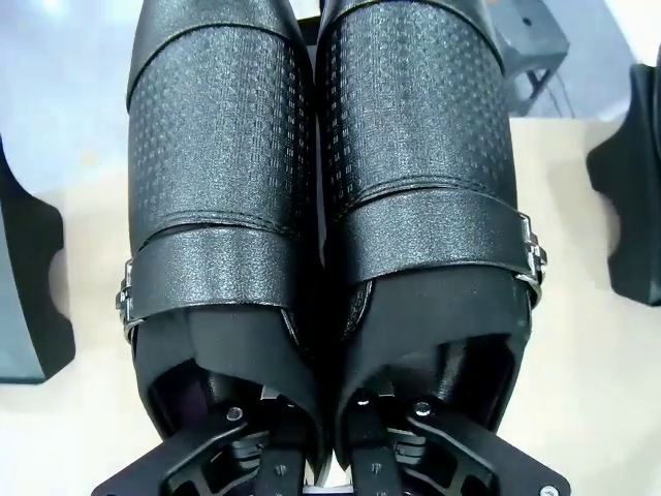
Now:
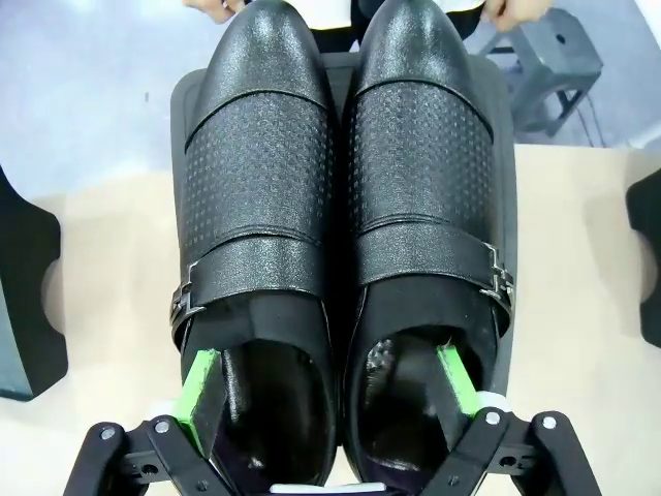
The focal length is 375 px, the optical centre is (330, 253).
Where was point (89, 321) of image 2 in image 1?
[94, 305]
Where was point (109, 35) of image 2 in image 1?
[86, 40]
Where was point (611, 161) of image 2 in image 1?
[573, 130]
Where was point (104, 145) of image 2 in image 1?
[86, 147]
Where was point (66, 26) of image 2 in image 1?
[42, 33]
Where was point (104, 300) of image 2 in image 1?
[108, 283]
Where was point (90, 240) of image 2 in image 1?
[91, 229]
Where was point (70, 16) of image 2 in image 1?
[46, 22]
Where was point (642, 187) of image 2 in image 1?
[602, 152]
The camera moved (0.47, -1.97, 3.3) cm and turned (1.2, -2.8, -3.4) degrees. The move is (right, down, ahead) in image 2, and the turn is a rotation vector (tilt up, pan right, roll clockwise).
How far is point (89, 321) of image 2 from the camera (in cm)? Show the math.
Same point in image 1: (94, 305)
Lens distortion: too large to triangulate
Depth by eye ≈ 30.8 cm
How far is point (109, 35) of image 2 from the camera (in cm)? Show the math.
Same point in image 1: (86, 40)
Lens distortion: too large to triangulate
Depth by eye ≈ 115.7 cm
